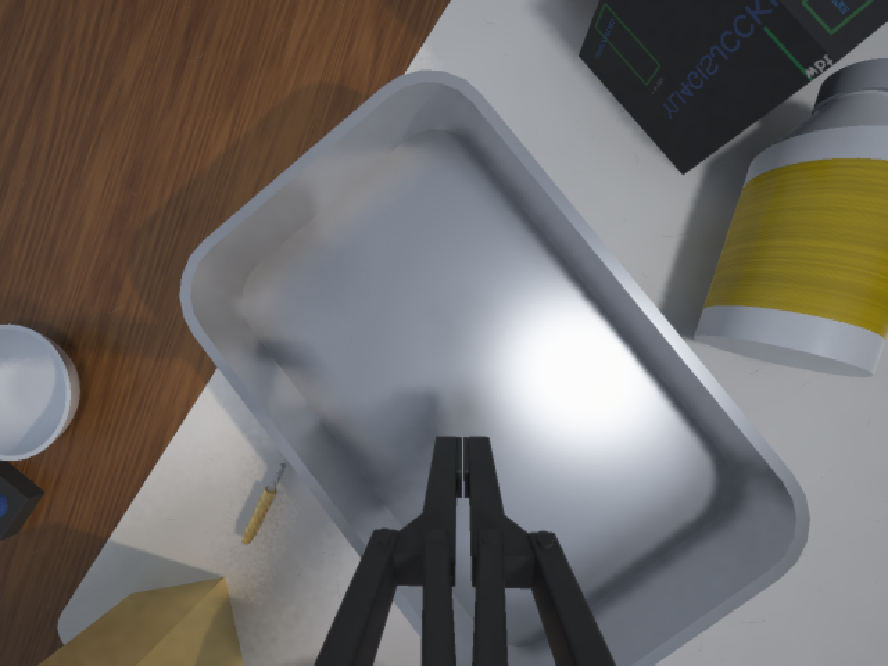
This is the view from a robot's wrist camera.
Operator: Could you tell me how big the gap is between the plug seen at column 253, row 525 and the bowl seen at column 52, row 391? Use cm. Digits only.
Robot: 12.2
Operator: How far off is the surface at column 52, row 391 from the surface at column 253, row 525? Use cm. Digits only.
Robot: 16.0
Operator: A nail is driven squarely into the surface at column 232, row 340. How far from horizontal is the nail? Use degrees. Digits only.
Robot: 0
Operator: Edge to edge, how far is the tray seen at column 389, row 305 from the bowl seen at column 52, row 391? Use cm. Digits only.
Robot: 10.0
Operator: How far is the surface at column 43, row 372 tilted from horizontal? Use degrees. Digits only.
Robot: 0
